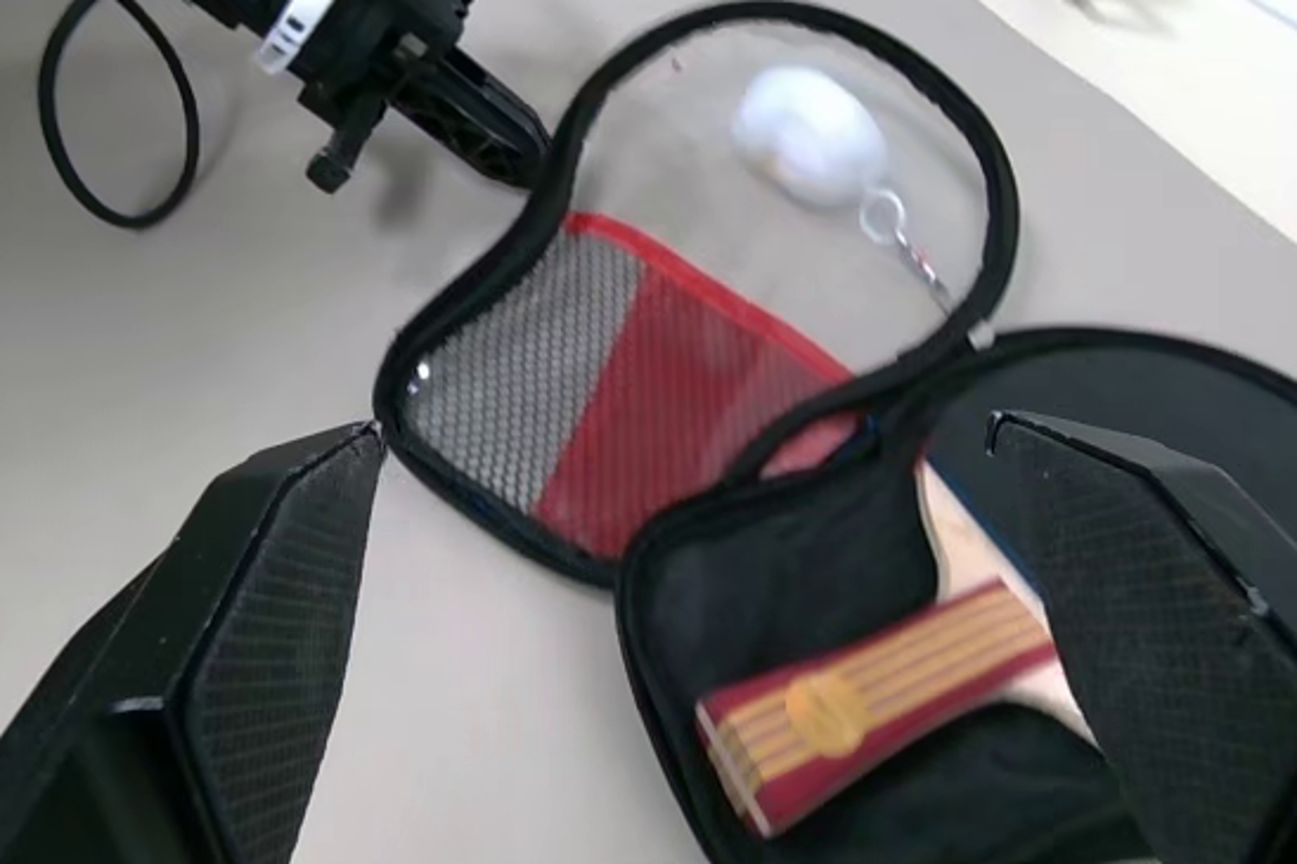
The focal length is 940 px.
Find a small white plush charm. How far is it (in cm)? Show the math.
Location: (805, 133)
Endpoints: (745, 92), (883, 184)
Size in the image = sqrt((883 - 745)^2 + (184 - 92)^2) = 166 px
True size ≈ 7.0 cm
Depth = focal length * true size / size in the image = 940 * 7.0 / 166 = 39.6 cm
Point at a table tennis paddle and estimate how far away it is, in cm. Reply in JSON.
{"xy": [791, 734], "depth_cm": 21.0}
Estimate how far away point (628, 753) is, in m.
0.231
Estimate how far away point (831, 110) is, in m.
0.375
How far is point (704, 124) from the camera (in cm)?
41.2
